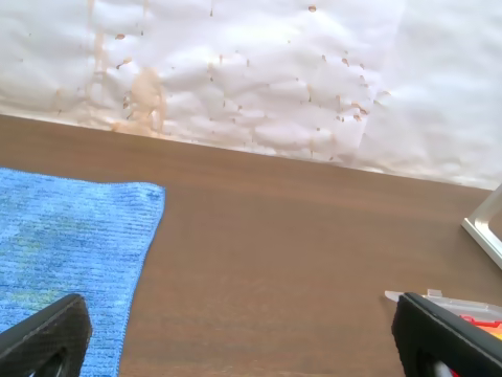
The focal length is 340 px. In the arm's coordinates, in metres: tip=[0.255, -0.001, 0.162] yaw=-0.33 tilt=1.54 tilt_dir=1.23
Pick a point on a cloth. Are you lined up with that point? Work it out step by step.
Cloth: at (0, 251)
Spot straight below the gripper: below the picture
Gap right in the picture ≈ -0.204 m
Gap up in the picture ≈ 0.170 m
Picture right, in the arm's axes = (cos(yaw), sin(yaw)) = (cos(-0.33), sin(-0.33)) = (0.946, -0.324)
Picture up, in the arm's axes = (-sin(yaw), cos(yaw)) = (0.324, 0.946)
Move = gap right × picture right + gap up × picture up = -0.204 × (0.946, -0.324) + 0.170 × (0.324, 0.946) = (-0.138, 0.227) m
Goal = tip + move = (0.255, -0.001) + (-0.138, 0.227) = (0.117, 0.226) m
Length of the move = √((-0.138)² + 0.227²) = 0.266 m
Lined up (within 0.02 m)? 0.266 ≥ 0.02, so no
